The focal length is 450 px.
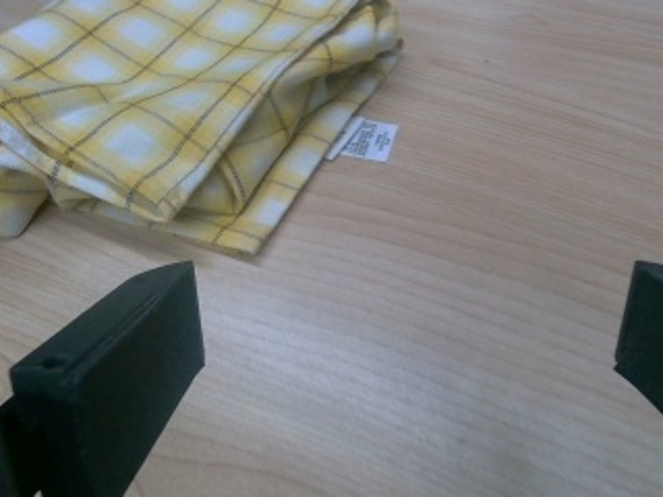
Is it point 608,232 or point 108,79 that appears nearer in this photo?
point 608,232

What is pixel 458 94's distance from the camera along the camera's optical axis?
0.22 meters

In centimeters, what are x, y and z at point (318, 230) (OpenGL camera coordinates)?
(-0.5, 0.7, -18.3)

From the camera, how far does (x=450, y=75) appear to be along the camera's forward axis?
0.747ft

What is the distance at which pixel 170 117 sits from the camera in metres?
0.18

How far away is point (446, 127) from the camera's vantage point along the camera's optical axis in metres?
0.21

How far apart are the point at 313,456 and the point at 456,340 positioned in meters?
0.06

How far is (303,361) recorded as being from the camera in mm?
153

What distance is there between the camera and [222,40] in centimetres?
21.8

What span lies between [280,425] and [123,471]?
0.08m

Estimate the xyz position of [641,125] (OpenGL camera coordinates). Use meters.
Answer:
(0.143, 0.057, -0.196)

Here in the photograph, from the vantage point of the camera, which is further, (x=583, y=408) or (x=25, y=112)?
(x=25, y=112)

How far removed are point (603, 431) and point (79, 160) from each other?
0.20 metres

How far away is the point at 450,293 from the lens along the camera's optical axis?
0.529 ft

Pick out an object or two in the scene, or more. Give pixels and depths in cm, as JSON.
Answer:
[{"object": "small white care label", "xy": [365, 139], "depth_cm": 20.8}]

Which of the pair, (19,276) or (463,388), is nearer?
(463,388)

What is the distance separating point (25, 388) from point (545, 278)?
0.15 meters

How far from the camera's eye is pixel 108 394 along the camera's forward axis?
0.209 ft
